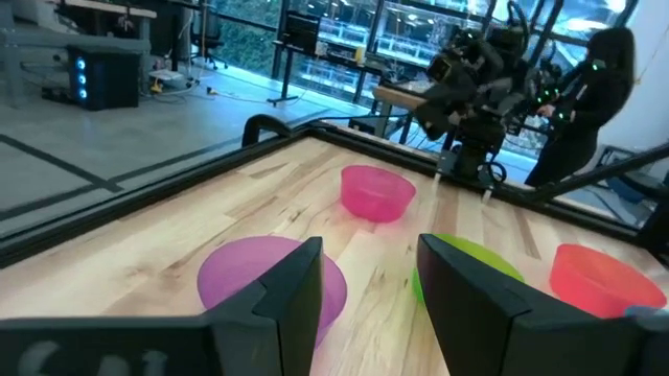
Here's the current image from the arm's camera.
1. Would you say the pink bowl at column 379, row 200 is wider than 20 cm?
no
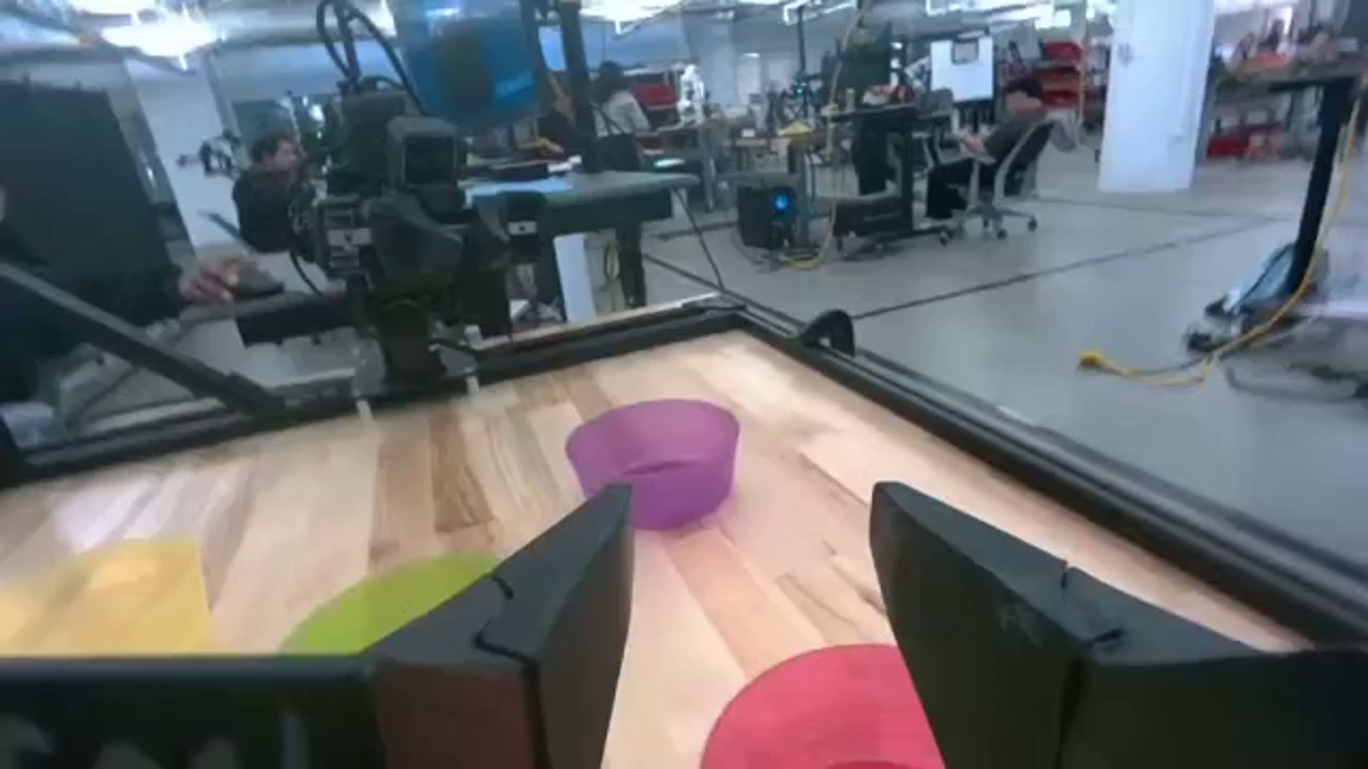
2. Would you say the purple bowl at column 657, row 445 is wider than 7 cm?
yes
